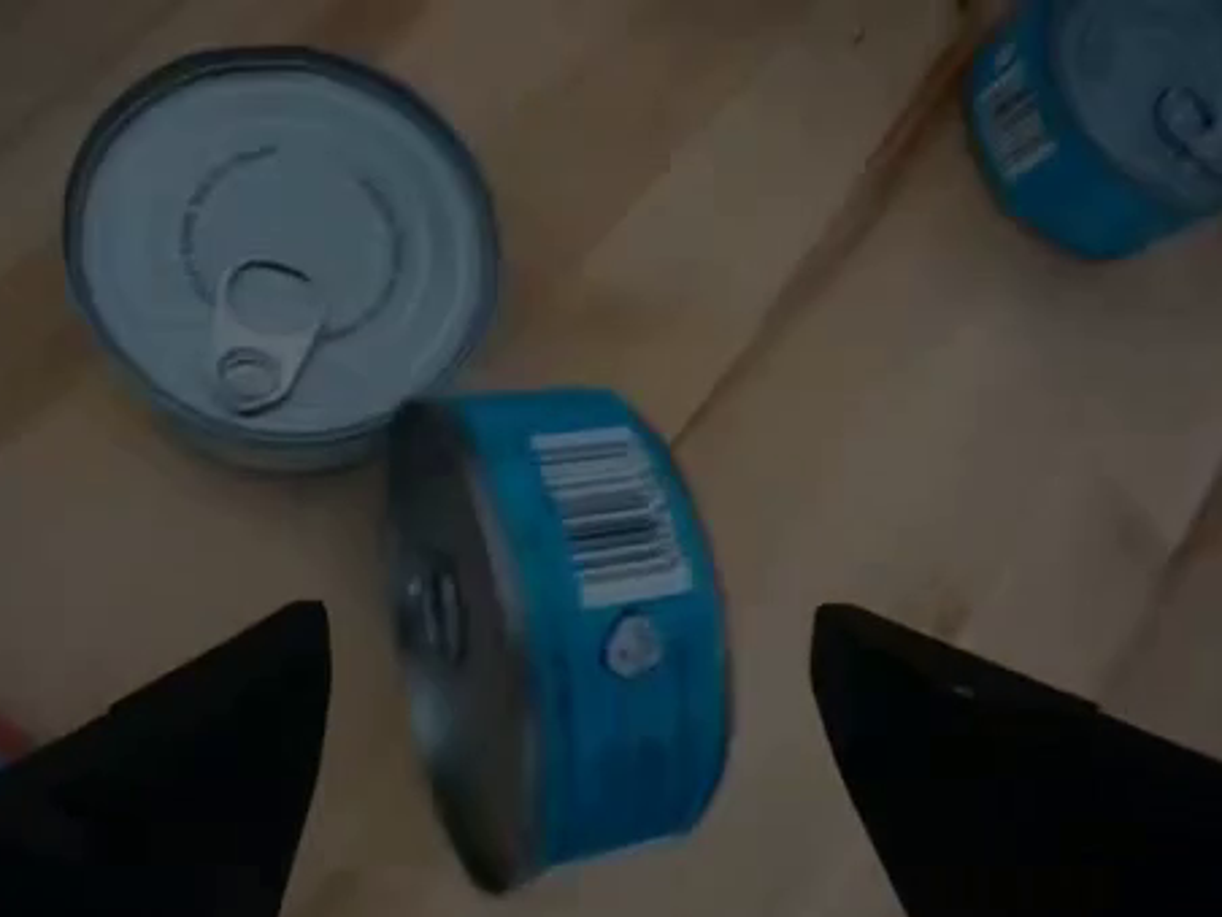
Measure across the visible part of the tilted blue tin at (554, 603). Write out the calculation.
Actual size ≈ 7.0 cm
Endpoints: (511, 391), (606, 852)
Apparent size = √((606 - 511)² + (852 - 391)²) = 471 px
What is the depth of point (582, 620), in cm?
11.9
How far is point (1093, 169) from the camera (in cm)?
23.9
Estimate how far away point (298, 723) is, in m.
0.10
